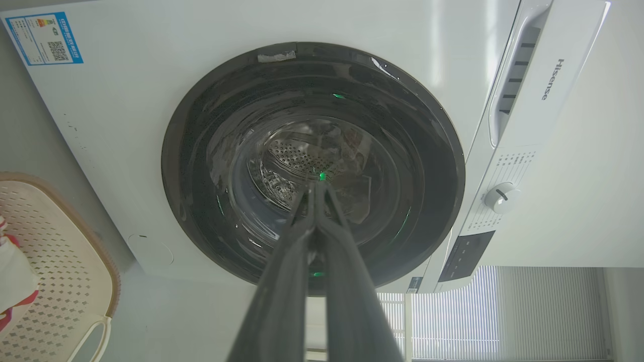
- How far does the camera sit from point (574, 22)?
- 11.6 in
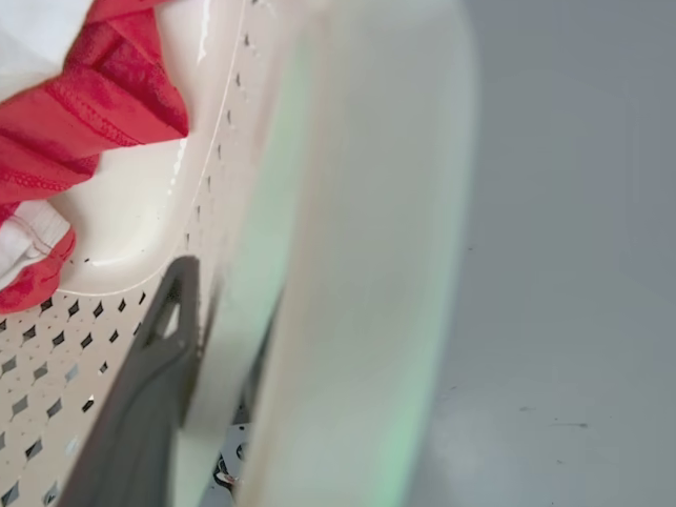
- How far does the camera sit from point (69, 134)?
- 6.6 in
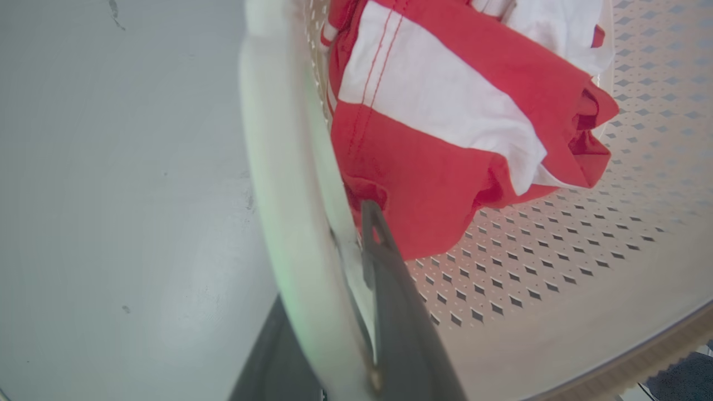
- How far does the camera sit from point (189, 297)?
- 15.1 in
